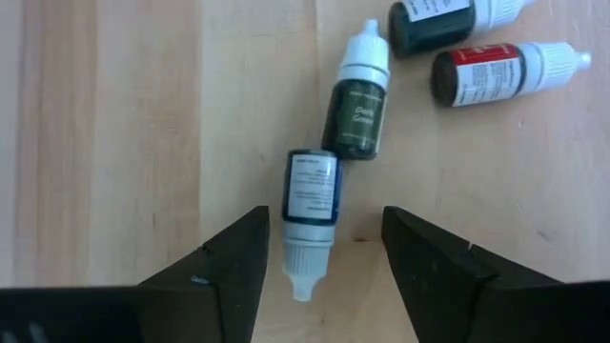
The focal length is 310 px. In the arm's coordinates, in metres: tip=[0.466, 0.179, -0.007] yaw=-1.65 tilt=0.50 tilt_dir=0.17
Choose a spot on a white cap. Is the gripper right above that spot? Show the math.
White cap: at (365, 62)
Spot straight below the gripper: (333, 223)
Gap right in the picture ≈ 0.011 m
Gap up in the picture ≈ 0.051 m
Picture right, in the arm's axes = (cos(yaw), sin(yaw)) = (cos(-1.65), sin(-1.65)) = (-0.079, -0.997)
Picture up, in the arm's axes = (-sin(yaw), cos(yaw)) = (0.997, -0.079)
Move = gap right × picture right + gap up × picture up = 0.011 × (-0.079, -0.997) + 0.051 × (0.997, -0.079) = (0.050, -0.015) m
Goal = tip + move = (0.466, 0.179) + (0.050, -0.015) = (0.516, 0.164) m
Length of the move = √(0.050² + (-0.015)²) = 0.052 m
Lined up (within 0.02 m)? 0.052 ≥ 0.02, so no
